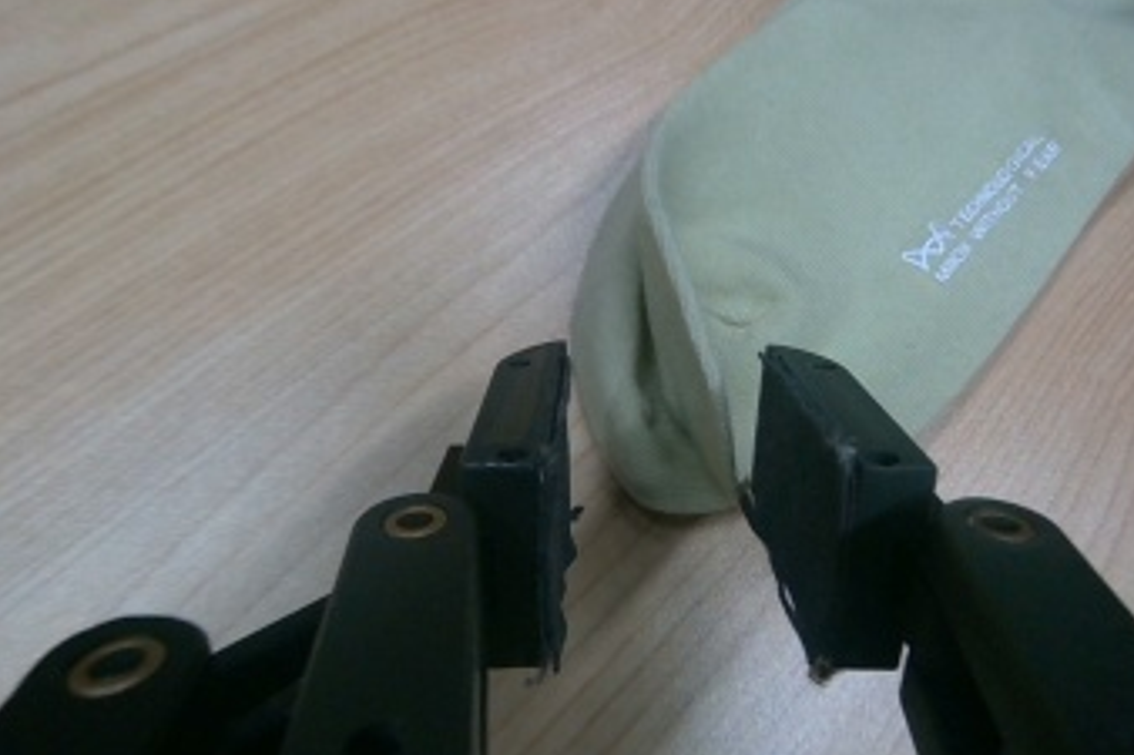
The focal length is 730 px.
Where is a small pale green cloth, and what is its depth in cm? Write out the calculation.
Pixel: (887, 159)
Endpoints: (729, 57), (1016, 315)
Span in pixels = √((1016 − 729)² + (315 − 57)²) = 386 px
Physical span ≈ 7.7 cm
Depth = focal length × physical span / span in pixels = 730 × 7.7 / 386 = 14.6 cm
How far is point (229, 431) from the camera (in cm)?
12.4
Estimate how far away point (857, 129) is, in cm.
15.4
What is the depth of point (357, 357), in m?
0.131
